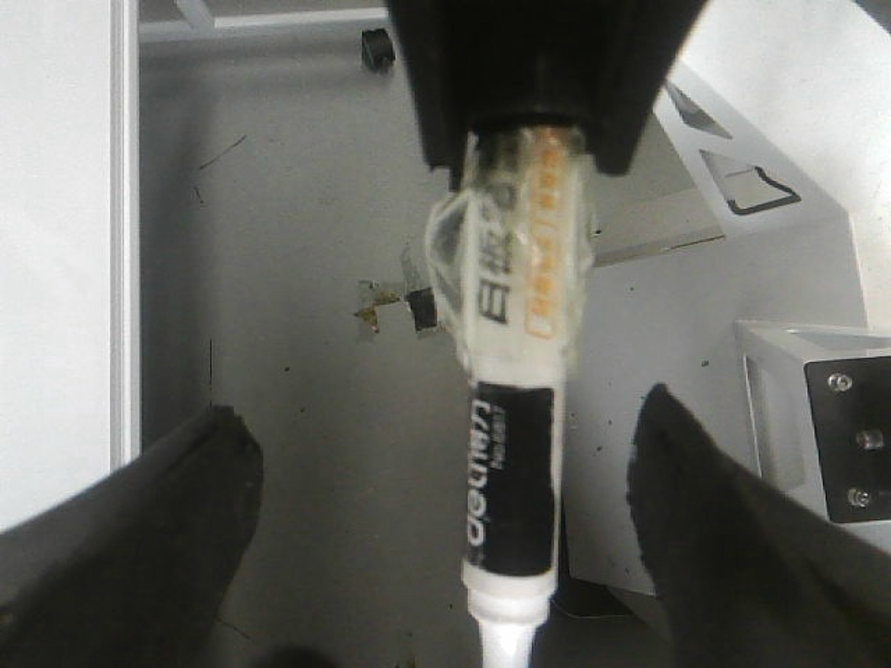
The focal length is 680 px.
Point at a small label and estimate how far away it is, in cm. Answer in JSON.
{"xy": [511, 418], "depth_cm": 10.4}
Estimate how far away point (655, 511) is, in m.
0.105
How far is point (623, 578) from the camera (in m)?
0.707
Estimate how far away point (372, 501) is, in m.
1.023
